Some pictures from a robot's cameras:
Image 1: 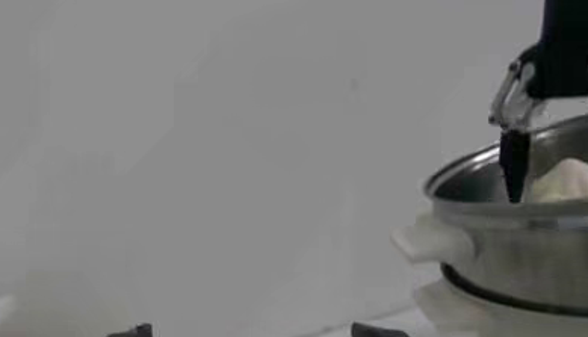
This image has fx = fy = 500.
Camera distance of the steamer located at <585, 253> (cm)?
30.2

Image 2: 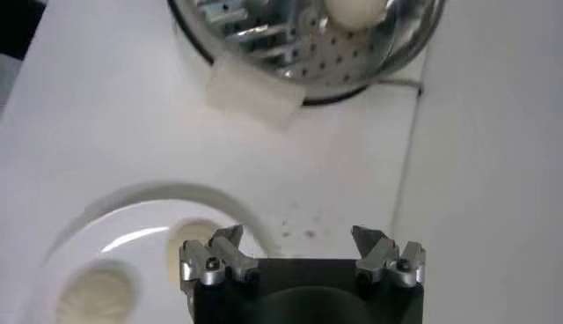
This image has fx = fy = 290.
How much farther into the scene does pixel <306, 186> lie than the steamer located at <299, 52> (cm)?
13.7

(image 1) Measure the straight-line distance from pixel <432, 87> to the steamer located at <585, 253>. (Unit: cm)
43.6

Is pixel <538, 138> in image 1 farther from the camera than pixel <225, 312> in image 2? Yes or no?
yes

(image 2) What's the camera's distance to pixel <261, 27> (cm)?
31.7

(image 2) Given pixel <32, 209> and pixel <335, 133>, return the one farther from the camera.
pixel <335, 133>

